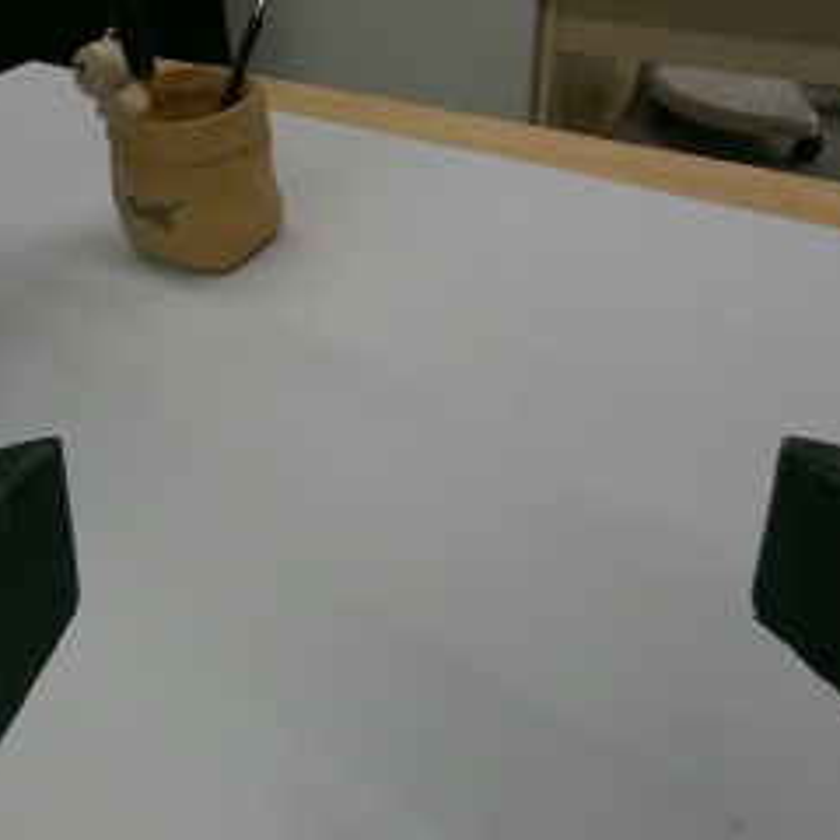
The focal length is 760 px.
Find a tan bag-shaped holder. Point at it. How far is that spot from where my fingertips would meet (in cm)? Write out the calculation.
Where the fingertips would meet: pixel (405, 463), depth ≈ 11.2 cm
Tan bag-shaped holder: pixel (201, 204), depth ≈ 35.2 cm
Ahead = object depth - fingertip depth = 35.2 - 11.2 = 24.0 cm
Right of the fingertips ≈ -7.5 cm
Down from the fingertips ≈ -10.5 cm
Total distance = sqrt(ahead^2 + right^2 + down^2) = sqrt(24.0^2 + (-7.5)^2 + (-10.5)^2) = 27.2 cm
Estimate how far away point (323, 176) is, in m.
0.449
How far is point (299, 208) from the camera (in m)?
0.422
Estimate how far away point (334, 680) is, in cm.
21.5
